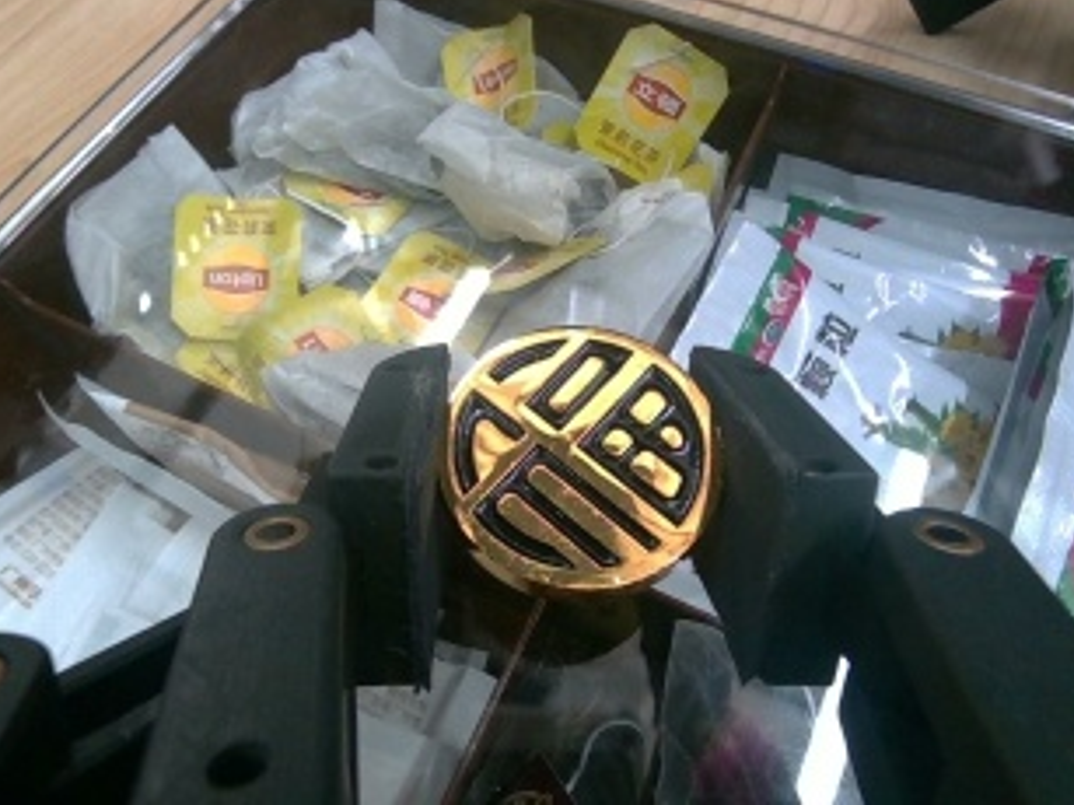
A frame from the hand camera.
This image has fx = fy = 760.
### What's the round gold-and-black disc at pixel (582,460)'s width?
1.3 inches.

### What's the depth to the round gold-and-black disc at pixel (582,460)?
3.5 inches.

